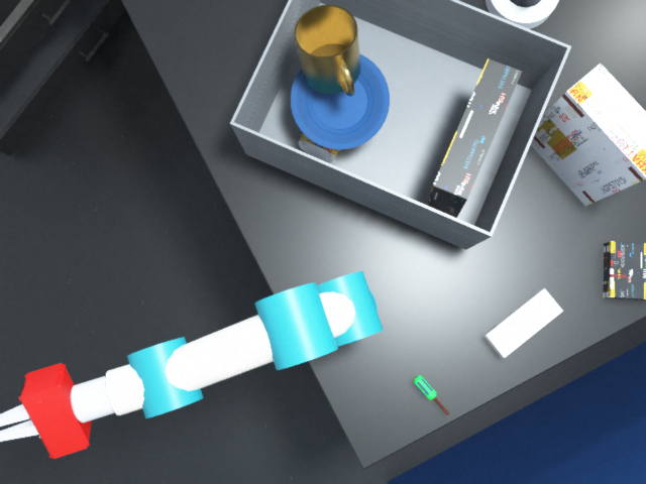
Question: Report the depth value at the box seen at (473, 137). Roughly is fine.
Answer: about 90 centimeters

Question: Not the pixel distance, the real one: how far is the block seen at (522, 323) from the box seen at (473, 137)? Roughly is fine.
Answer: about 31 centimeters

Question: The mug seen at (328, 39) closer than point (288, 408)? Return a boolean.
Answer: true

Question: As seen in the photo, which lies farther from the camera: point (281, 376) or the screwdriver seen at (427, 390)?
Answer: point (281, 376)

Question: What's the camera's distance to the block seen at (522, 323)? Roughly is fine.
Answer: about 100 centimeters

